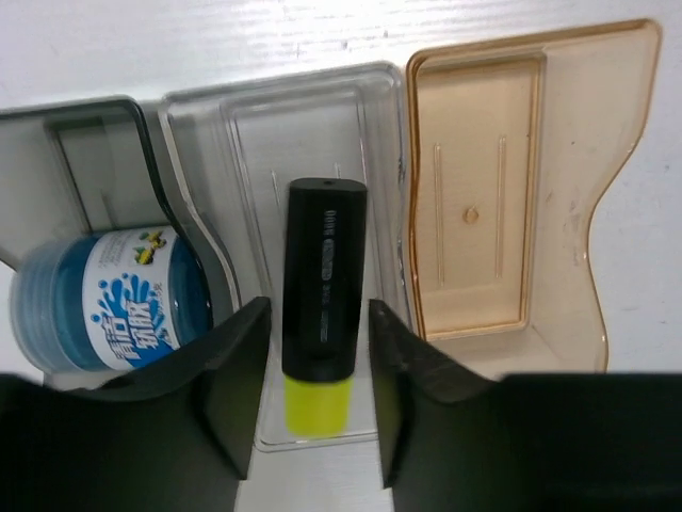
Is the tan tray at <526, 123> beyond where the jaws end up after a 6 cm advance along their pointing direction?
Yes
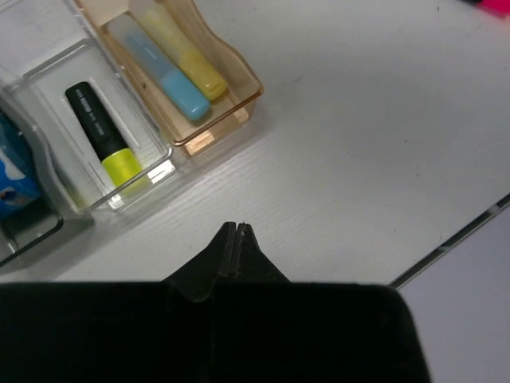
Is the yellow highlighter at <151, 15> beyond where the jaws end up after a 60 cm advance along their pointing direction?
No
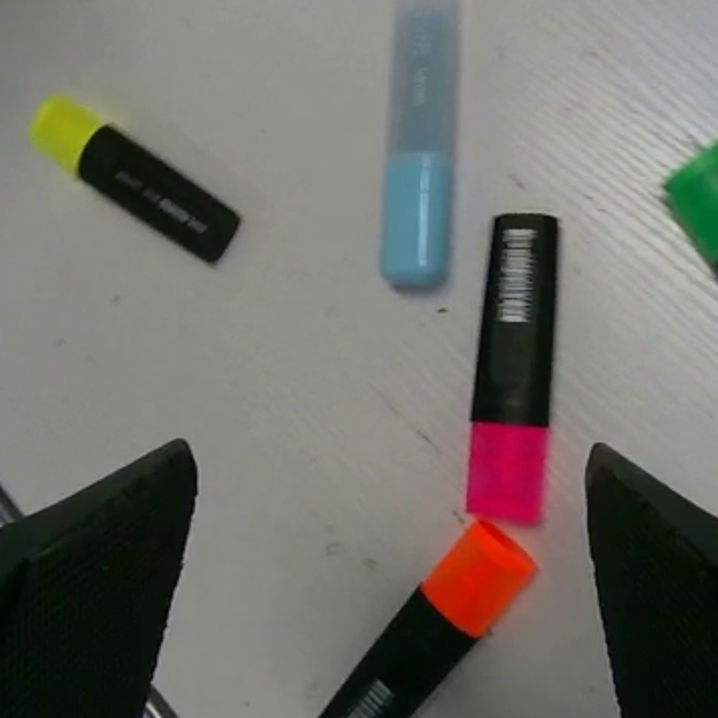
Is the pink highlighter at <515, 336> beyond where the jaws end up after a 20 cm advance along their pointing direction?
No
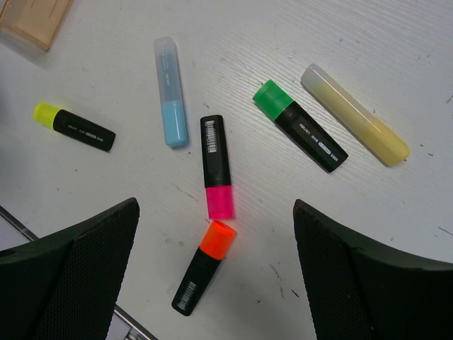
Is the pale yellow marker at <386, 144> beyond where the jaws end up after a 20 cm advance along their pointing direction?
No
